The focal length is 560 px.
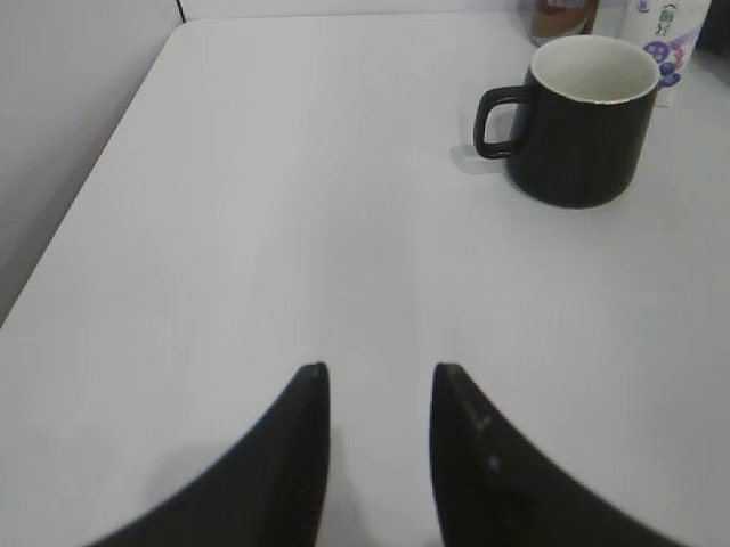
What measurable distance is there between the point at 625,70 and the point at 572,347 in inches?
7.81

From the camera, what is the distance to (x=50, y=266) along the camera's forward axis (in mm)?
384

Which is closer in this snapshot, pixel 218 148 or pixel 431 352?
pixel 431 352

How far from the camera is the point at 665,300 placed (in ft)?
1.111

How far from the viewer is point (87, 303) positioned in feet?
1.181

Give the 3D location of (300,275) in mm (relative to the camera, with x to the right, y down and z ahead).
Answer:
(-42, 14, 367)

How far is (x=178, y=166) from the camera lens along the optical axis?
44.9 cm

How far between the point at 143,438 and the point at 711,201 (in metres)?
0.393

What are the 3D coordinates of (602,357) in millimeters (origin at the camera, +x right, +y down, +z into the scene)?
(132, 57, 315)

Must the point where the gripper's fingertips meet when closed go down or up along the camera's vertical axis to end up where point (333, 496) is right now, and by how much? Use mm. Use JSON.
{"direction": "down", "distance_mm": 85}

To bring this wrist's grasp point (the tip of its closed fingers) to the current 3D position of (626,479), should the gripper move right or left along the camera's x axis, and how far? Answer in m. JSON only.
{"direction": "right", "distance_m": 0.122}

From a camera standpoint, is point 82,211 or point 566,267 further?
point 82,211

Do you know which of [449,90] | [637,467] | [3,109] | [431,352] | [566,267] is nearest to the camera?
[637,467]

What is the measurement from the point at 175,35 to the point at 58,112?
18.6 cm

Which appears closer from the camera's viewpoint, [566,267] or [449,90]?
[566,267]

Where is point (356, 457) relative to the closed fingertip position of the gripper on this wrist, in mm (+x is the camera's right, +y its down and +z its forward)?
(-7, 71, 163)

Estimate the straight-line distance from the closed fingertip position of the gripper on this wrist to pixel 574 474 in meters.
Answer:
0.196

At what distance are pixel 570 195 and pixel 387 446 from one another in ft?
0.702

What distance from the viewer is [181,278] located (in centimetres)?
37.0

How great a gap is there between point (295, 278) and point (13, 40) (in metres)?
0.274

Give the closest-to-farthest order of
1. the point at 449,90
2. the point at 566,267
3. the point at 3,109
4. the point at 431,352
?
the point at 431,352 < the point at 566,267 < the point at 3,109 < the point at 449,90

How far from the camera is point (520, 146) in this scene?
0.392m

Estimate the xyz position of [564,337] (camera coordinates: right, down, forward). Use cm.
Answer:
(11.4, 4.8, 32.5)

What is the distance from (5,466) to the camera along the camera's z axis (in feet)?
0.953

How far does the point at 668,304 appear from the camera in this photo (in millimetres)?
336

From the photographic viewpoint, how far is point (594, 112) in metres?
0.340

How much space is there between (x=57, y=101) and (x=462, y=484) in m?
0.482
